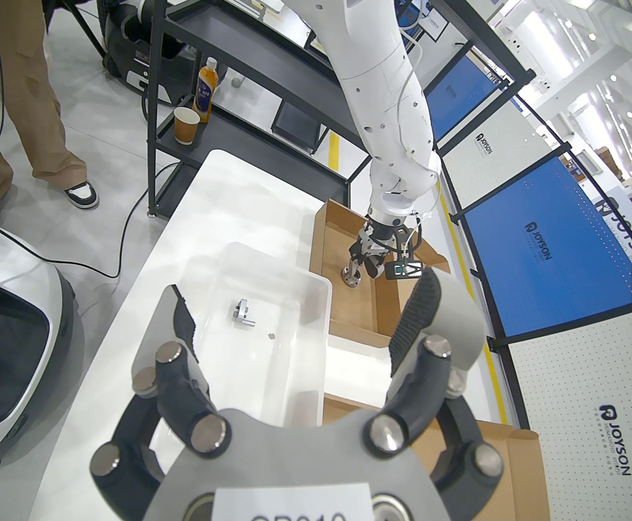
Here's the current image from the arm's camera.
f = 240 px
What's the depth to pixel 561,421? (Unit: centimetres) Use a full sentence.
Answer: From where the picture was taken, pixel 561,421 is about 122.5 centimetres away.
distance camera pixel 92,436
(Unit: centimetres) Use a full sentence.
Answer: Pixel 92,436 appears at a camera distance of 26.3 centimetres.
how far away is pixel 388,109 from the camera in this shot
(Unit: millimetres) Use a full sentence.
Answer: Measured from the camera, pixel 388,109 is 279 millimetres away.
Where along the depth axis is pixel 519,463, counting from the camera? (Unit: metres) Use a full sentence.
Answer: The camera sees pixel 519,463 at a depth of 0.382 metres.
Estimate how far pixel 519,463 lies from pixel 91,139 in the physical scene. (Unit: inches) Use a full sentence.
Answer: The vector from pixel 91,139 to pixel 519,463 has a length of 64.8 inches.
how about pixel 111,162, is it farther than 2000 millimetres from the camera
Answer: nope
